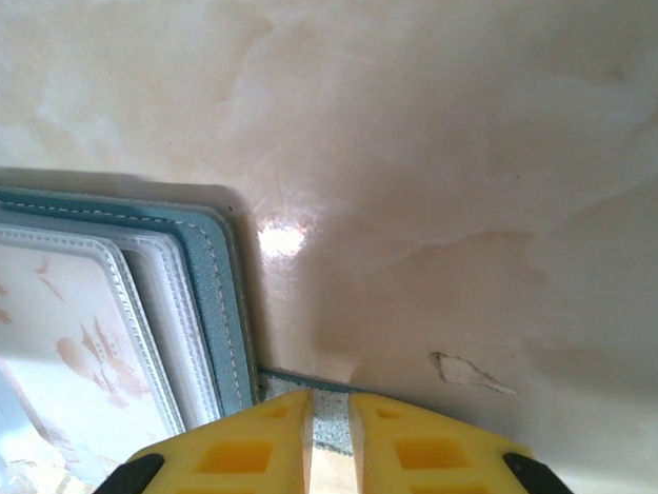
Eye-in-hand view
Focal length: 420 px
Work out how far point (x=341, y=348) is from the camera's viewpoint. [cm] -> Point (x=341, y=348) sits 8.4 centimetres from the camera.
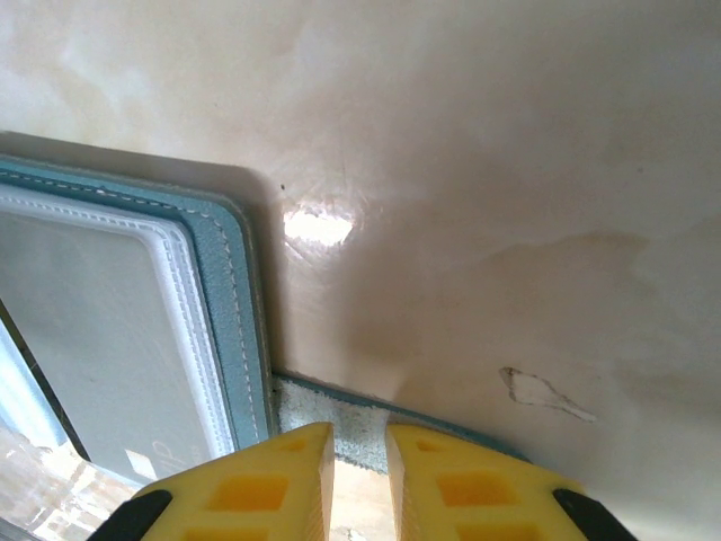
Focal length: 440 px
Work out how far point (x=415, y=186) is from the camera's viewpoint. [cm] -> Point (x=415, y=186) sits 6.2 centimetres from the camera.
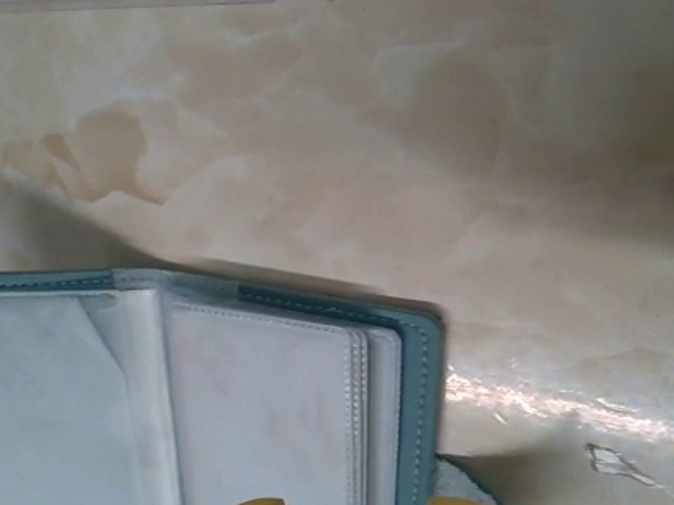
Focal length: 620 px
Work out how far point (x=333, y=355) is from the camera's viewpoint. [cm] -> Point (x=333, y=355) sits 15.3 centimetres from the camera.
